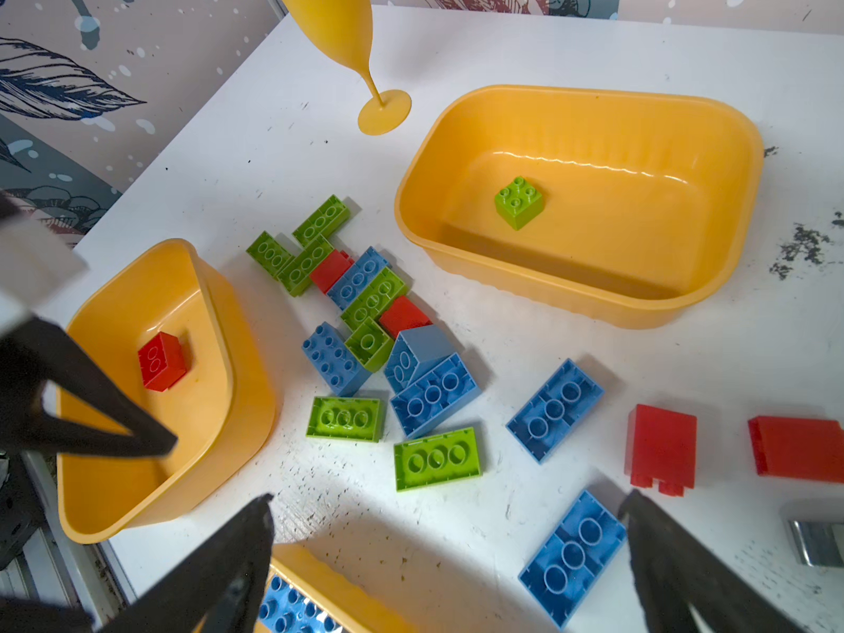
Prompt: If grasping right here misses the blue lego seen at (581, 548), was the gripper too far to the left or right in the camera view?
(A) right (B) left
Response: (B)

Prompt: Of left or right, which half of the picture contains the blue lego seen at (581, 548)?
(A) right (B) left
Response: (A)

Prompt: If you slide a sheet of paper up over the printed photo from its bottom edge, which of the blue brick seen at (443, 390) or the blue lego seen at (581, 548) gets hidden first?
(A) the blue lego (B) the blue brick
Response: (A)

